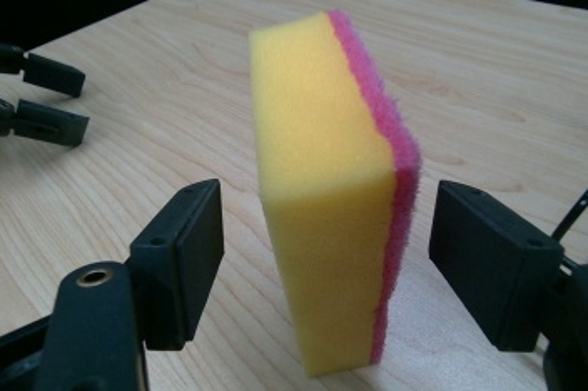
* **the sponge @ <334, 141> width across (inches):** 1.1
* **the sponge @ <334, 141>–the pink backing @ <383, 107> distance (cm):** 1.3
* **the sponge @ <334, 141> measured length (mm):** 107
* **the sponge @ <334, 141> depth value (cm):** 6.8
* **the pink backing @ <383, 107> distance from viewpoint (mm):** 72
